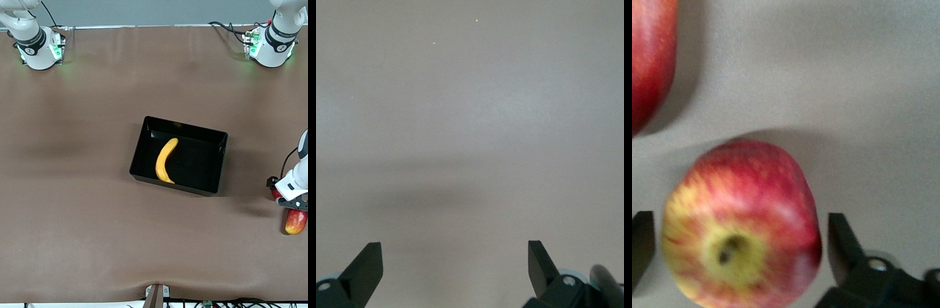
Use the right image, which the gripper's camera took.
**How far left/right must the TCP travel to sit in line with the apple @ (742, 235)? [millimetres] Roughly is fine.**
right 4 mm

